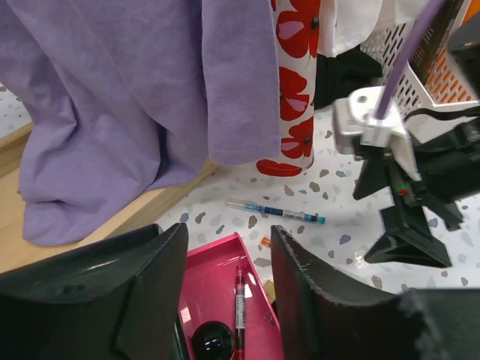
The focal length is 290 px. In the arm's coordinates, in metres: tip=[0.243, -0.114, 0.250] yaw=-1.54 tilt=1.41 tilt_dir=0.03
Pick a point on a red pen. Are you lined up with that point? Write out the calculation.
Red pen: pixel (241, 280)
Going straight down, the gripper lands at: (235, 294)
Offset right in the picture ≈ 0.005 m
Offset up in the picture ≈ 0.013 m
Picture right, in the arm's axes = (cos(yaw), sin(yaw)) = (cos(-1.54), sin(-1.54)) = (0.031, -1.000)
Picture up, in the arm's axes = (-sin(yaw), cos(yaw)) = (1.000, 0.031)
Move = offset right × picture right + offset up × picture up = 0.005 × (0.031, -1.000) + 0.013 × (1.000, 0.031) = (0.013, -0.005) m
New position = tip + move = (0.243, -0.114) + (0.013, -0.005) = (0.256, -0.119) m
Length of the move = √(0.013² + (-0.005)²) = 0.014 m
Lined up (within 0.02 m)? 0.014 < 0.02, so yes
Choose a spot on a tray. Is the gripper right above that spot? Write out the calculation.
Tray: pixel (207, 298)
Going straight down, the gripper lands at: (235, 294)
Offset right in the picture ≈ -0.027 m
Offset up in the picture ≈ -0.002 m
Picture right, in the arm's axes = (cos(yaw), sin(yaw)) = (cos(-1.54), sin(-1.54)) = (0.031, -1.000)
Picture up, in the arm's axes = (-sin(yaw), cos(yaw)) = (1.000, 0.031)
Move = offset right × picture right + offset up × picture up = -0.027 × (0.031, -1.000) + (-0.002) × (1.000, 0.031) = (-0.003, 0.027) m
New position = tip + move = (0.243, -0.114) + (-0.003, 0.027) = (0.240, -0.087) m
Length of the move = √((-0.003)² + 0.027²) = 0.027 m
Lined up (within 0.02 m)? 0.027 ≥ 0.02, so no
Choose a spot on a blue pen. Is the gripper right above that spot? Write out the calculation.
Blue pen: pixel (234, 202)
Going straight down, the gripper lands at: (235, 294)
Offset right in the picture ≈ -0.005 m
Offset up in the picture ≈ 0.142 m
Picture right, in the arm's axes = (cos(yaw), sin(yaw)) = (cos(-1.54), sin(-1.54)) = (0.031, -1.000)
Picture up, in the arm's axes = (-sin(yaw), cos(yaw)) = (1.000, 0.031)
Move = offset right × picture right + offset up × picture up = -0.005 × (0.031, -1.000) + 0.142 × (1.000, 0.031) = (0.142, 0.009) m
New position = tip + move = (0.243, -0.114) + (0.142, 0.009) = (0.385, -0.105) m
Length of the move = √(0.142² + 0.009²) = 0.142 m
Lined up (within 0.02 m)? 0.142 ≥ 0.02, so no
